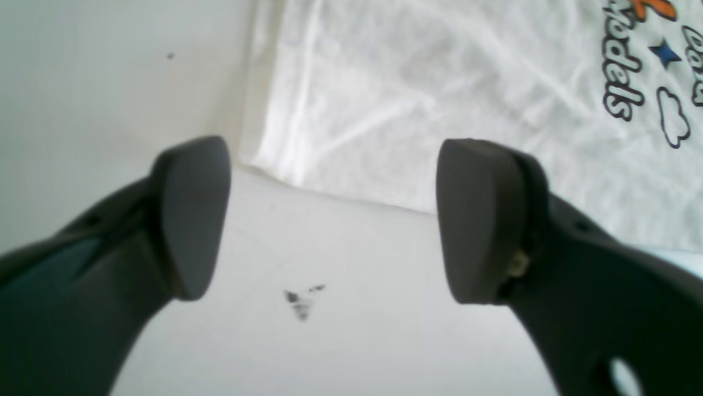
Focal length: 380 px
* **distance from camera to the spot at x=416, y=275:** 0.187 m
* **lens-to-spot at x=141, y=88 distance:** 0.160 m
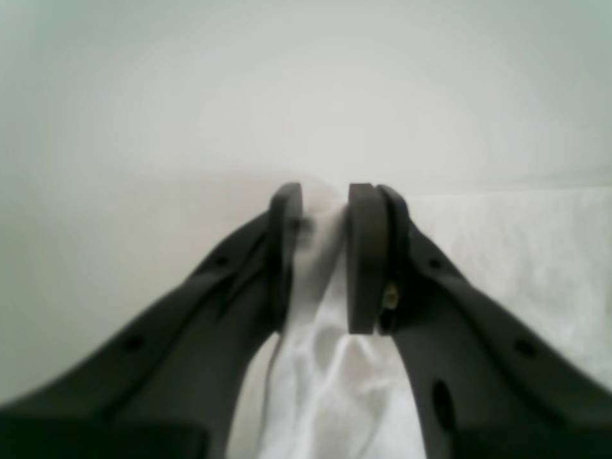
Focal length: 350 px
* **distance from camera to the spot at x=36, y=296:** 0.129 m
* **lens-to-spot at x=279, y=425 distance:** 0.118 m
